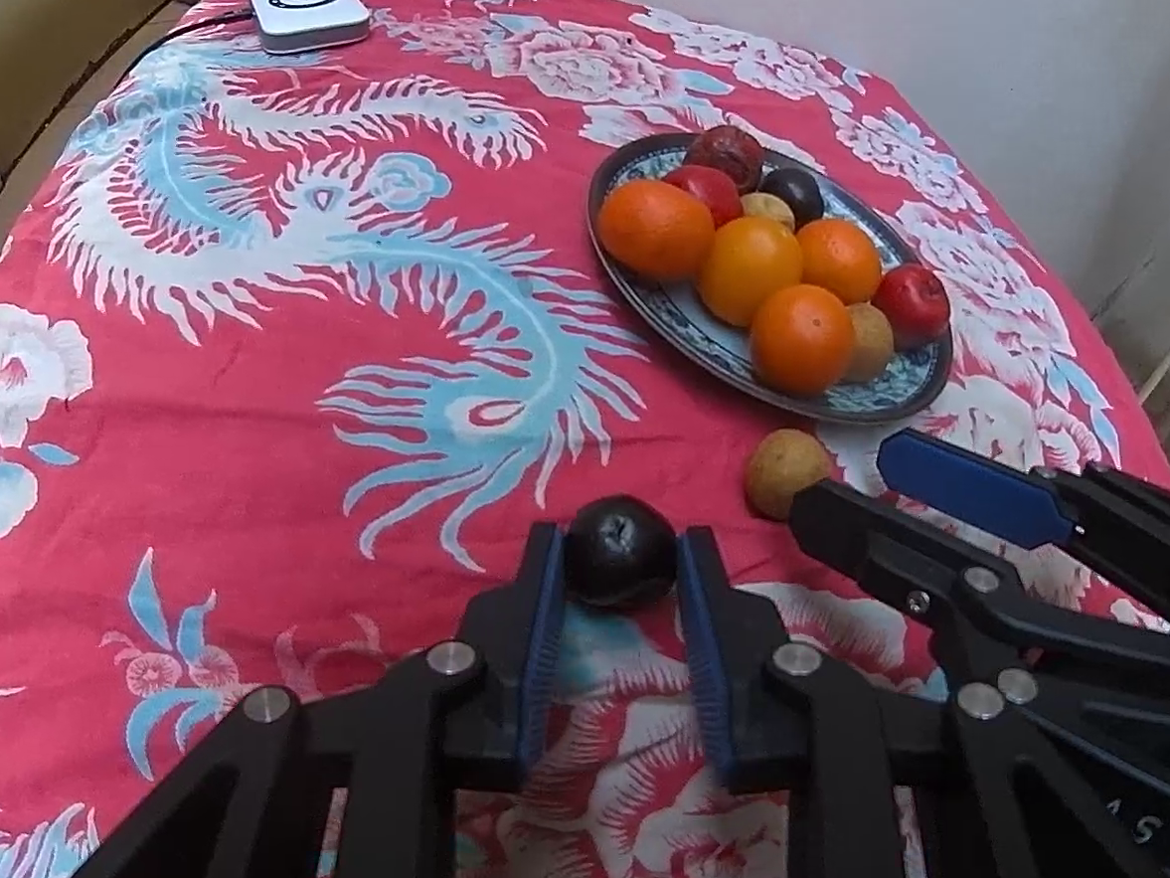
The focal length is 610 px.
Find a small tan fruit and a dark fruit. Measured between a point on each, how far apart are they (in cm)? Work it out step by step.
Small tan fruit: at (786, 461), depth ≈ 14.6 cm
Dark fruit: at (620, 547), depth ≈ 11.8 cm
Offset in the image plane ≈ 4.4 cm
Depth offset = 14.6 - 11.8 = 2.8 cm
Total distance = sqrt(offset in the image plane^2 + depth offset^2) = sqrt(4.4^2 + 2.8^2) = 5.2 cm
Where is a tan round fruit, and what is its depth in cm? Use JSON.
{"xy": [764, 201], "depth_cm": 21.1}
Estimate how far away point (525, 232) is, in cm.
20.1
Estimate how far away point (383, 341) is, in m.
0.159
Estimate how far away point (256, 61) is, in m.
0.228
